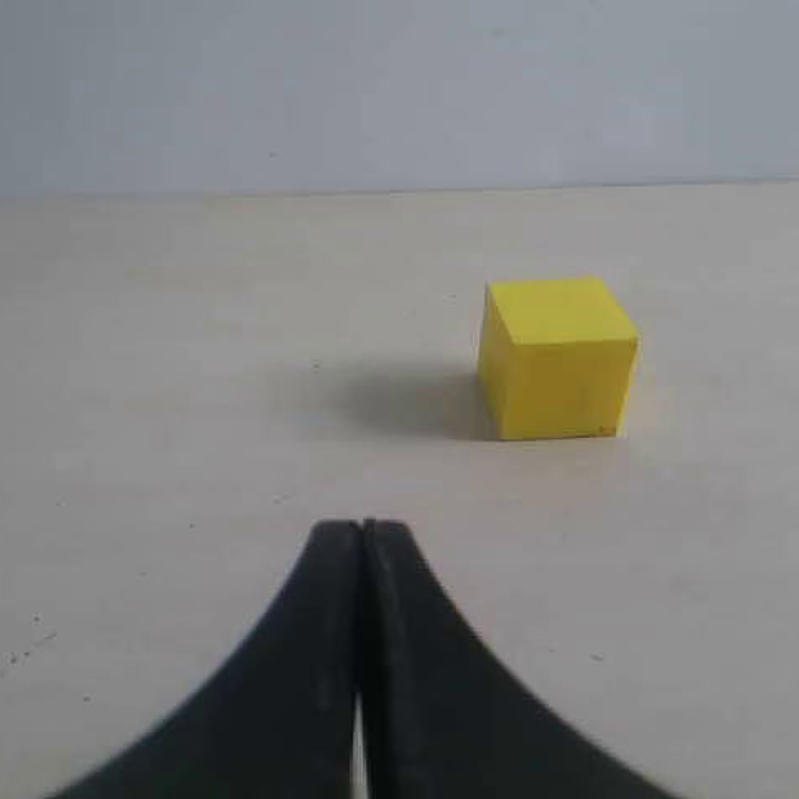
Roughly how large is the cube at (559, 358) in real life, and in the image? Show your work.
Physical size ≈ 8.0 cm
Edges: (556, 279), (562, 437)
Apparent size = √((562 - 556)² + (437 - 279)²) = 158 px
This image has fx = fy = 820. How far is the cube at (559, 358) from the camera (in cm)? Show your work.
Depth = focal length · physical size / apparent size = 820 · 8.0 / 158 = 41.5 cm
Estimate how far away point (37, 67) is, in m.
0.607
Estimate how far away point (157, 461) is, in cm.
39.9
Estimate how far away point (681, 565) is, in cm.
34.3
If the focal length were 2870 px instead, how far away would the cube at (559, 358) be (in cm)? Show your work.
Depth = focal length · physical size / apparent size = 2870 · 8.0 / 158 = 145.3 cm
